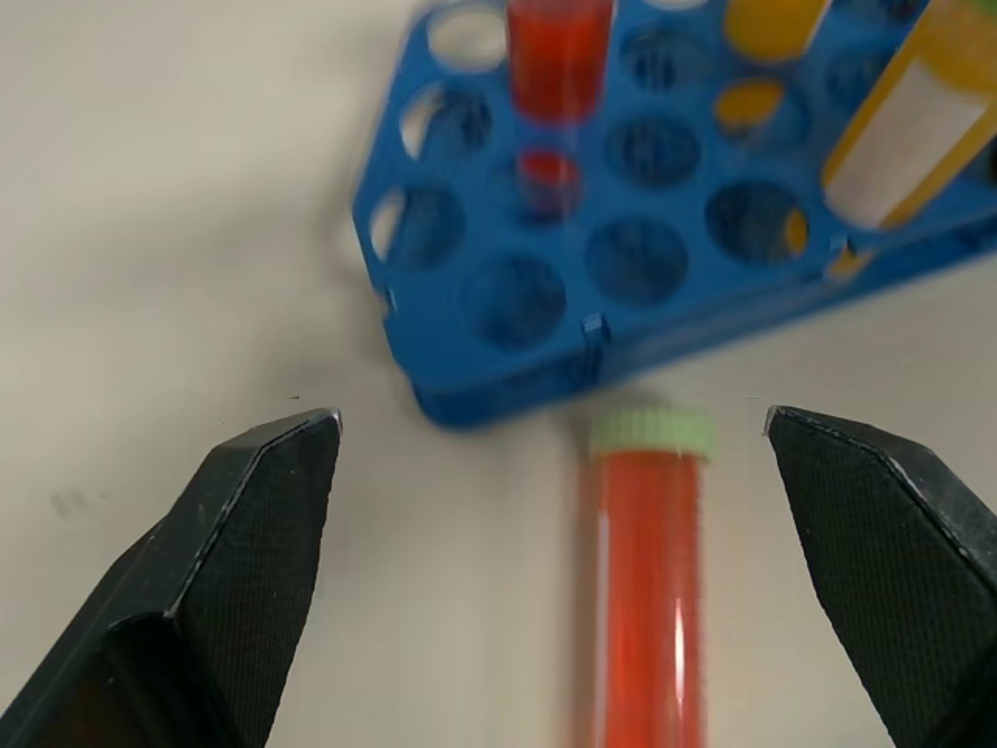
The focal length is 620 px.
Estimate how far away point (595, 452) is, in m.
0.173
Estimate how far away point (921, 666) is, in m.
0.065
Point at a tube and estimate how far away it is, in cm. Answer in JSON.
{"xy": [645, 602], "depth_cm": 15.9}
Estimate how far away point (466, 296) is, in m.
0.171
